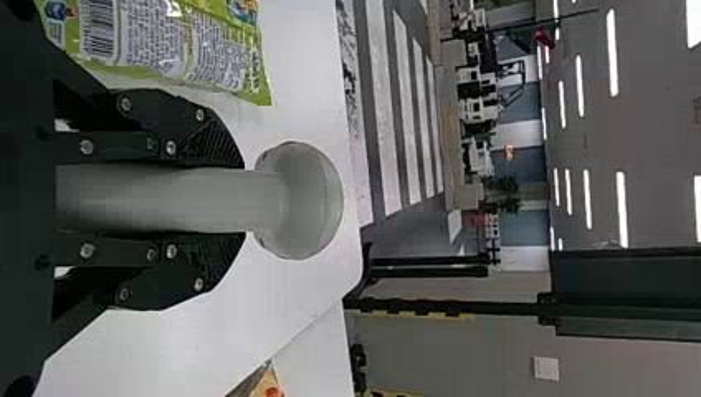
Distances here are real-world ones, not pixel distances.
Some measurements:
The vector from pixel (389, 356) to pixel (437, 366) has a length of 0.32 m.
The Euclidean distance from pixel (617, 277) to pixel (445, 373) measures 1.30 m.
Pixel (389, 356) has a depth from the camera of 2.39 m.
Out of pixel (617, 277) and pixel (445, 373), the one further from the camera is pixel (445, 373).
From the viewpoint of this photo, pixel (404, 103) is 4.20 m away.
From where the picture was taken, pixel (387, 85) is about 3.62 m away.
From the look of it, pixel (392, 101) is 3.75 m from the camera.
